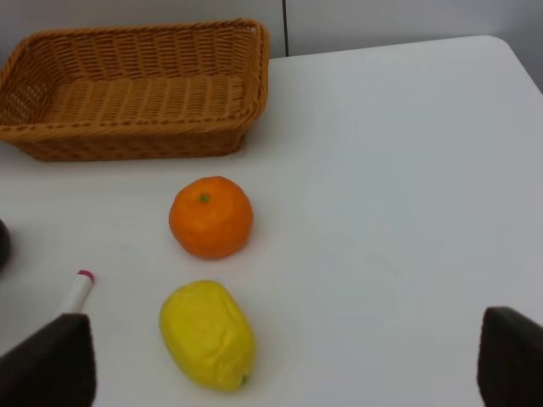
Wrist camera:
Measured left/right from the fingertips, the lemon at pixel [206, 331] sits 47 mm to the left.
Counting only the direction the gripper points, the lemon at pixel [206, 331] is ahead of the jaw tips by 190 mm.
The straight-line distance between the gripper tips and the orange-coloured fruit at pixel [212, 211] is 304 mm.
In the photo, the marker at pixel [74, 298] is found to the left of the gripper.
